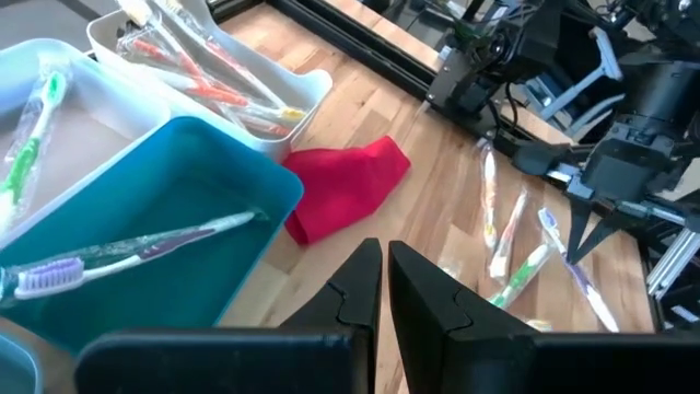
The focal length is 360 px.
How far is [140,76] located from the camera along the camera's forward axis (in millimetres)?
295

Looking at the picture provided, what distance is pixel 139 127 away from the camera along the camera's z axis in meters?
0.331

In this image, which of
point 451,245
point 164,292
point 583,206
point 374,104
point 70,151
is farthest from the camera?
point 374,104

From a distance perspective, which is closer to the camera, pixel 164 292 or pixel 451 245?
pixel 164 292

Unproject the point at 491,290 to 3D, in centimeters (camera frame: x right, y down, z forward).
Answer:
(15.8, 10.3, 40.0)

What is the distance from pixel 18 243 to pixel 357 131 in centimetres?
35.3

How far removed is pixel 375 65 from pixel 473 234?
306 millimetres

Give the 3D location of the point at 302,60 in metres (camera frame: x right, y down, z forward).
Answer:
(-0.073, -0.203, 0.515)

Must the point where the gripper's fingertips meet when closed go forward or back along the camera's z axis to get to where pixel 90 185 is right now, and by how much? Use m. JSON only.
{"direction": "forward", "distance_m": 0.130}

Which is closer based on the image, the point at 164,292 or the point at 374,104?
the point at 164,292

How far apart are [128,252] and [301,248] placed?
0.485 ft

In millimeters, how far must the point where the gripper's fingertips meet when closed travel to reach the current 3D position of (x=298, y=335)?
76

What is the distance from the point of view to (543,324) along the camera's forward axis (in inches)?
15.74

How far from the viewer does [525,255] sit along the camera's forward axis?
453 millimetres

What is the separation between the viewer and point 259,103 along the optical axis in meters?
0.376

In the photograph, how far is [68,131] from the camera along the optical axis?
0.310 metres

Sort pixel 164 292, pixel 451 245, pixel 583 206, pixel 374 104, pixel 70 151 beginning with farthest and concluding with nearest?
pixel 374 104
pixel 451 245
pixel 583 206
pixel 70 151
pixel 164 292

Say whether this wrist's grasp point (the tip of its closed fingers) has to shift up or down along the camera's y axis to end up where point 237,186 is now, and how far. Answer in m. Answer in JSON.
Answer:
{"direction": "up", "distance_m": 0.032}

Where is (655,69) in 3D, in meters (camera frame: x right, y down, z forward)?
(0.274, -0.118, 0.316)

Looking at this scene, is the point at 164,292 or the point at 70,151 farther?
the point at 70,151

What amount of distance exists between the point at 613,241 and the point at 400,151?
0.376m

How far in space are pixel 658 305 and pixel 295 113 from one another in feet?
1.844

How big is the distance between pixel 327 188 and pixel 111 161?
0.193m

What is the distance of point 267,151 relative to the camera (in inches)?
12.12

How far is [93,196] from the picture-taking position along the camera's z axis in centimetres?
24.9

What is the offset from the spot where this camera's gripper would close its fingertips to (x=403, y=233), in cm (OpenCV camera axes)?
(4.7, 1.9, 29.2)

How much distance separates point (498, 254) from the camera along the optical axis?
1.418ft
